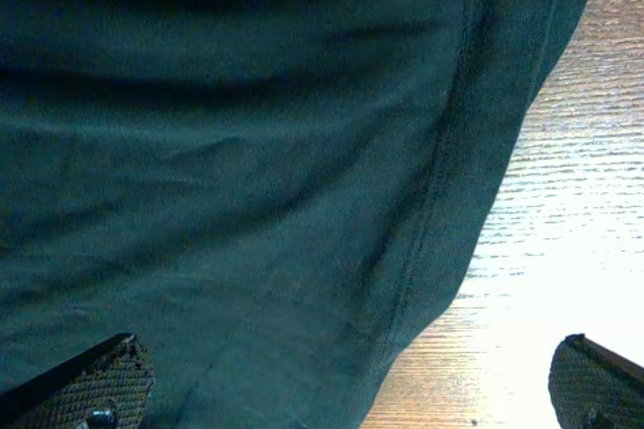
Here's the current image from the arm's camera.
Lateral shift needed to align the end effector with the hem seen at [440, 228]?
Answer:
3.5 cm to the right.
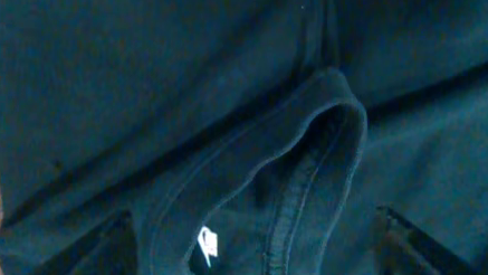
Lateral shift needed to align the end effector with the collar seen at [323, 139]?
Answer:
2.7 cm to the right.
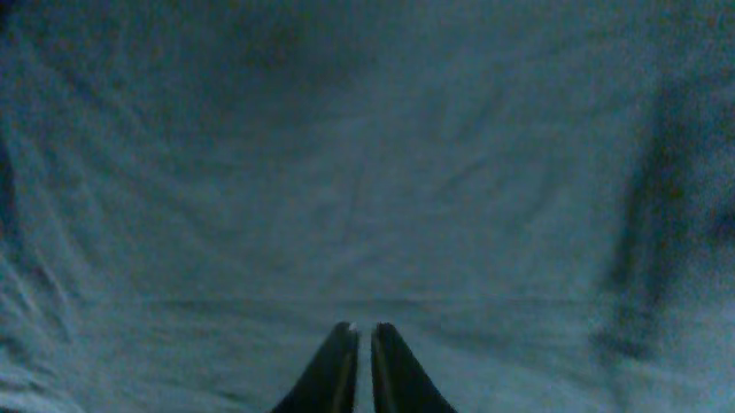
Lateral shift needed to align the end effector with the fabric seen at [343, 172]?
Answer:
1.1 cm to the left.
